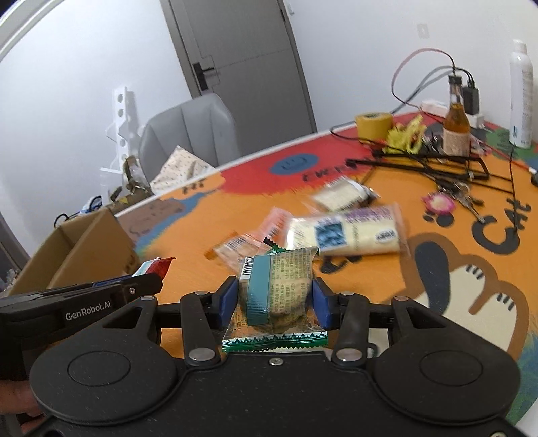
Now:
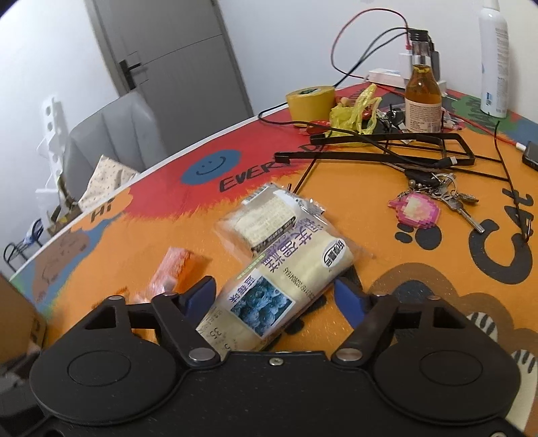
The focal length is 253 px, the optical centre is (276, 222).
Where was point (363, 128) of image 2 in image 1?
[411, 148]
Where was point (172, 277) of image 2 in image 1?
[276, 225]
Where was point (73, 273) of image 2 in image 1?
[169, 227]
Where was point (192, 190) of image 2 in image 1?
[281, 178]
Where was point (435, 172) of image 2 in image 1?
[456, 182]
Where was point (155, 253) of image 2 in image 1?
[254, 216]
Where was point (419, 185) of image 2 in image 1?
[444, 189]
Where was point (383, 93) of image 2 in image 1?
[430, 122]
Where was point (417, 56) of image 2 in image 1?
[453, 95]
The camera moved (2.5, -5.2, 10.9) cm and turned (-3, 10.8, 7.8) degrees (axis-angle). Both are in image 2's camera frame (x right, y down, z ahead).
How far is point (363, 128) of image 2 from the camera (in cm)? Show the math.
Same point in image 1: (411, 148)
Lens distortion: too large to triangulate
Estimated depth ≈ 30.2 cm
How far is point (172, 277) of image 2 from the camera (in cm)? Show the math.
Same point in image 1: (276, 225)
Lens distortion: too large to triangulate
Estimated depth ≈ 18.3 cm
